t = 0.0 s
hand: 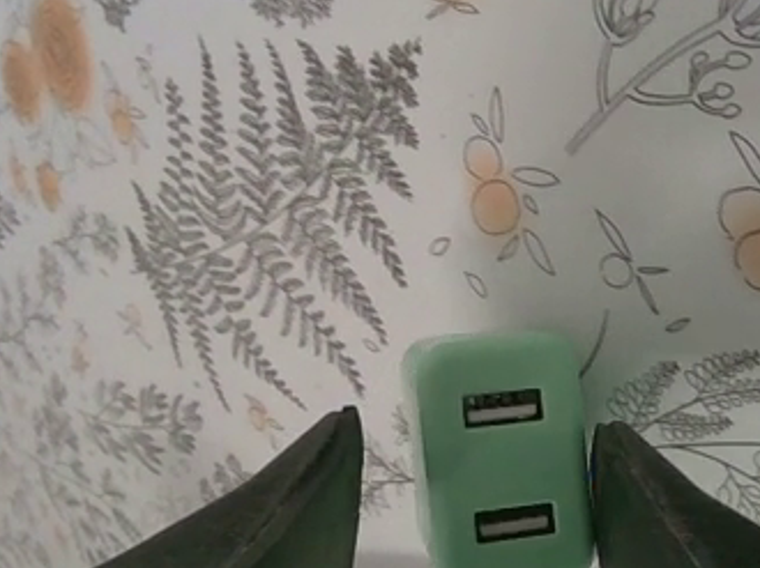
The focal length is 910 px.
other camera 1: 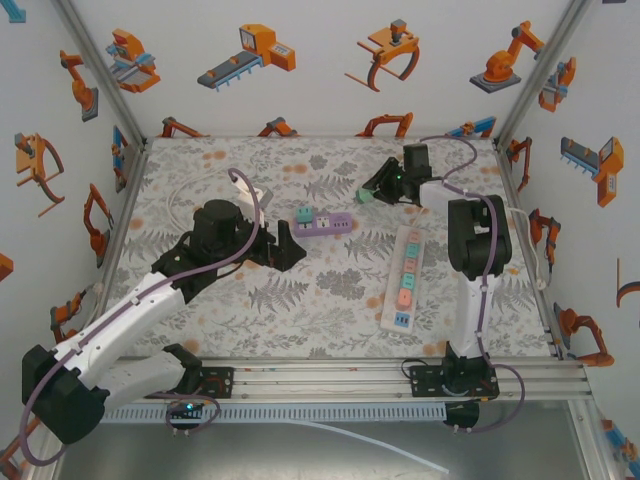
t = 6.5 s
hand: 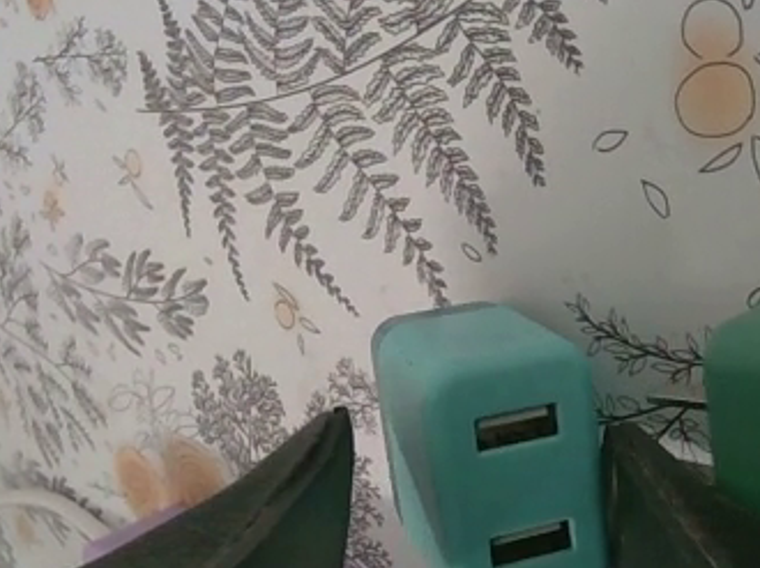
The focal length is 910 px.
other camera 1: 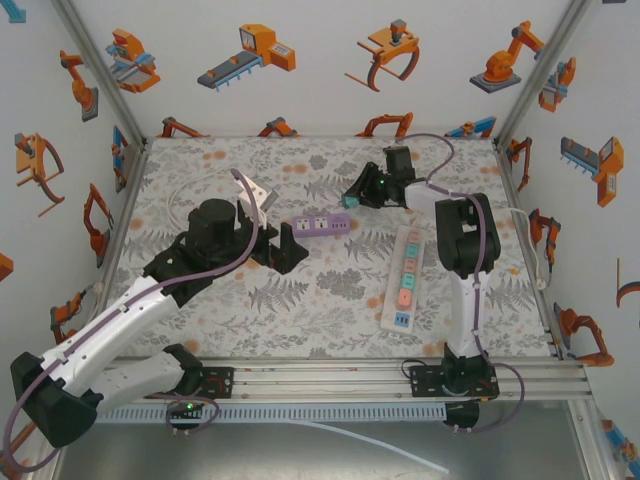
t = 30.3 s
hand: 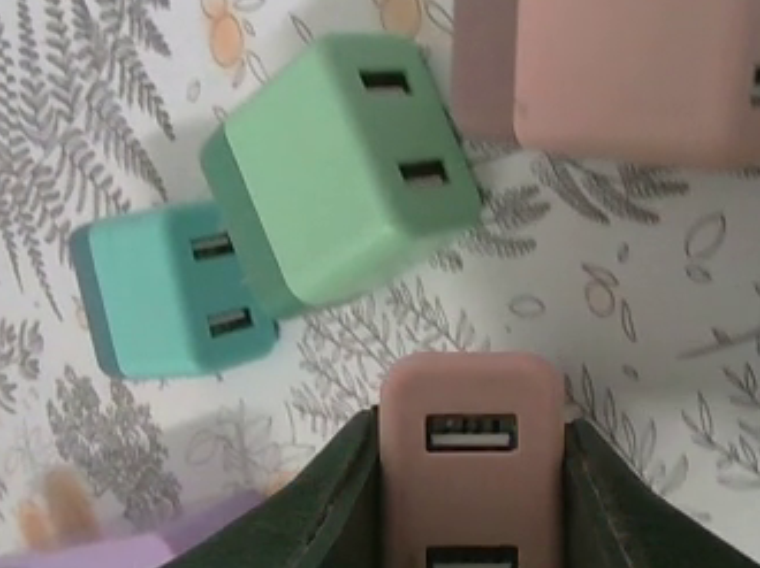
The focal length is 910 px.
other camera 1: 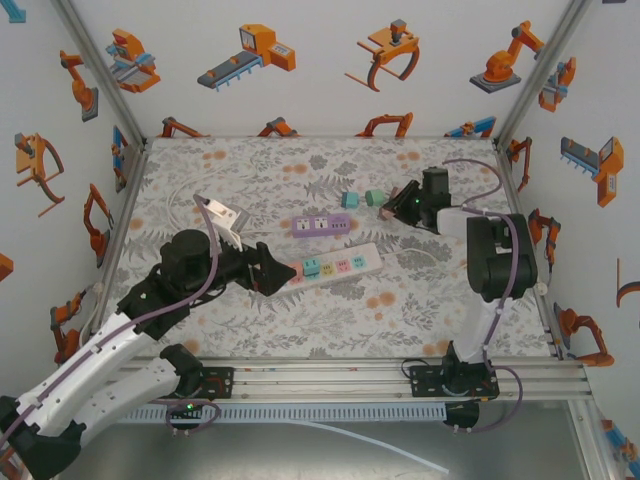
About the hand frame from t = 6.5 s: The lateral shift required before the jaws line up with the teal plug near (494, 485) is 0.3cm right.
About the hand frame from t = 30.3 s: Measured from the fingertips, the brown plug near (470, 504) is 2.4cm away.
